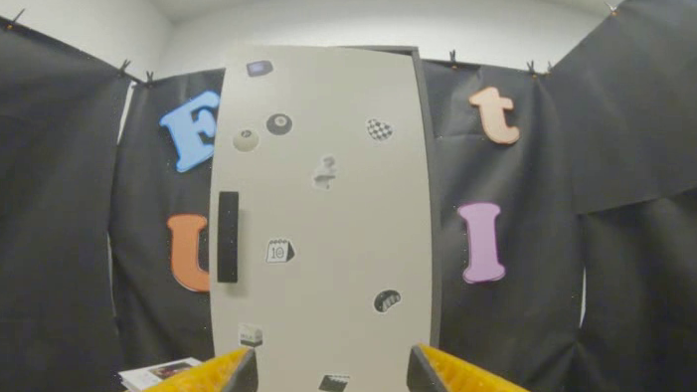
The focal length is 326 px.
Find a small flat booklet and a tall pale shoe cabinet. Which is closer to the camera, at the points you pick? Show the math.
Small flat booklet: at (158, 373), depth ≈ 72.3 cm
Tall pale shoe cabinet: at (327, 259), depth ≈ 48.7 cm
Depths: 48.7 < 72.3
Closer: tall pale shoe cabinet
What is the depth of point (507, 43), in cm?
139.6
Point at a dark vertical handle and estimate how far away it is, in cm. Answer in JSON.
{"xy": [228, 237], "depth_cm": 45.1}
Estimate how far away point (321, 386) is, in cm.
46.1
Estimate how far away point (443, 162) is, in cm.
106.7
